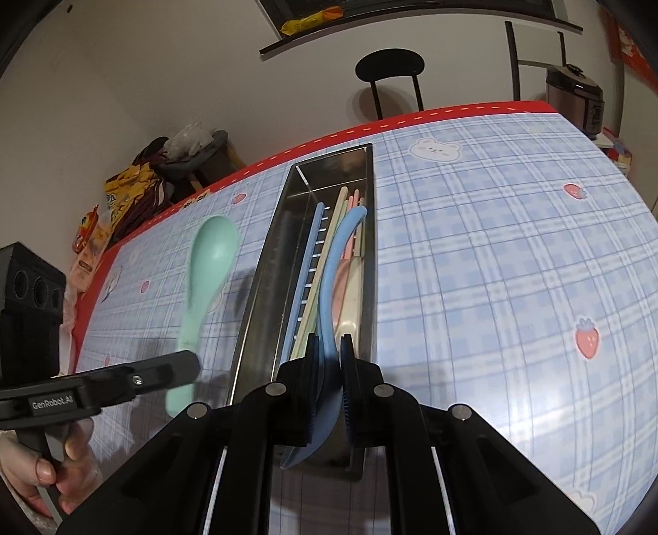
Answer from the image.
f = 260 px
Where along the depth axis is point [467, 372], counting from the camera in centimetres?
13.7 cm
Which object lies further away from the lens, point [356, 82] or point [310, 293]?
Point [356, 82]
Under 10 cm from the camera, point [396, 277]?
Nope
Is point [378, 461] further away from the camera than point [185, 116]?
Nope
